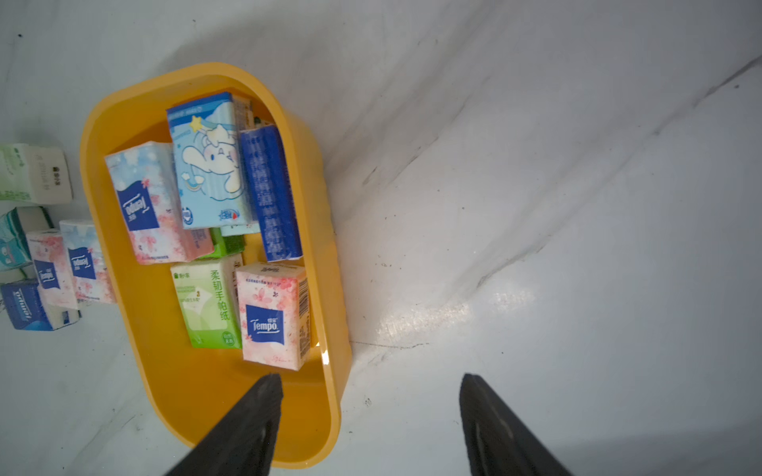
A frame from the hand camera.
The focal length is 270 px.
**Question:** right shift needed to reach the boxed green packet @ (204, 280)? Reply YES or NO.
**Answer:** NO

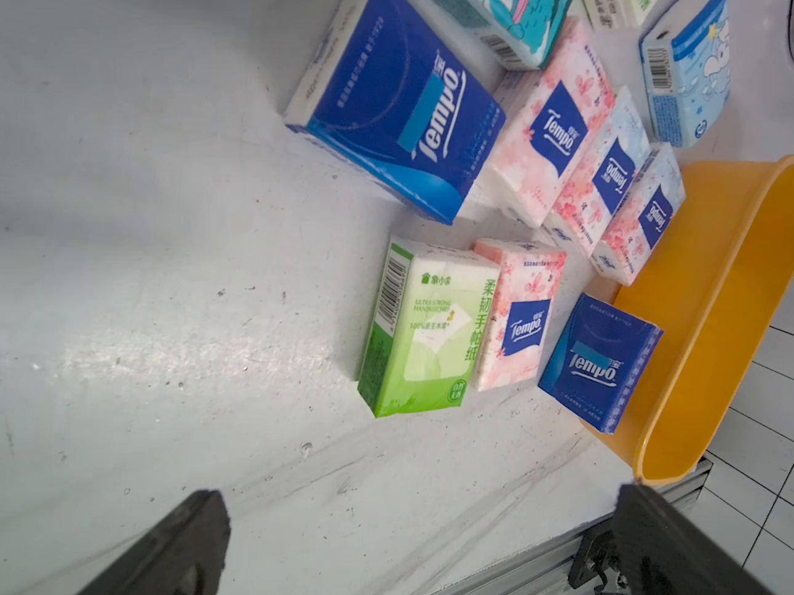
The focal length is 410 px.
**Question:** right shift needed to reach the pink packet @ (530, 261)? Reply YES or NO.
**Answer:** YES

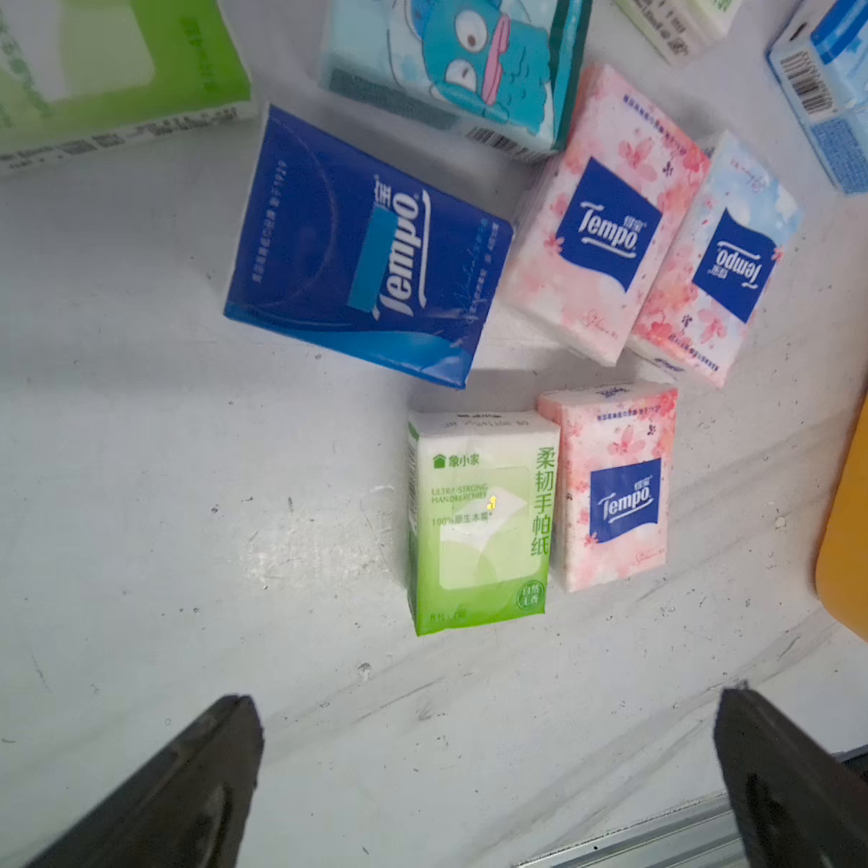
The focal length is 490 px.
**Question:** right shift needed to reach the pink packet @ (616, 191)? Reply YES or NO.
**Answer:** YES

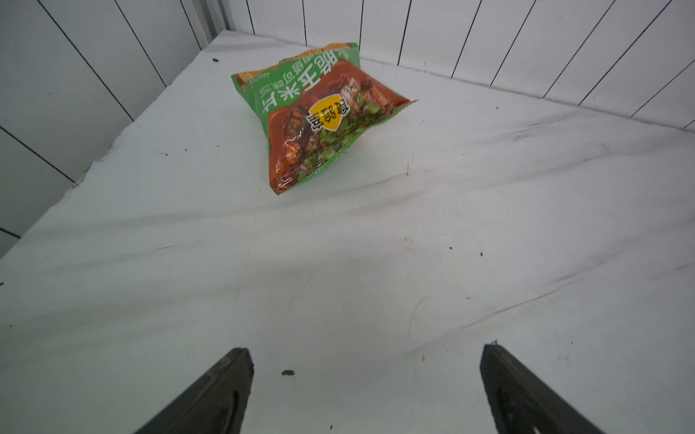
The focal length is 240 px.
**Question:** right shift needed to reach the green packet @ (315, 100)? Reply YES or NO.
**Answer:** NO

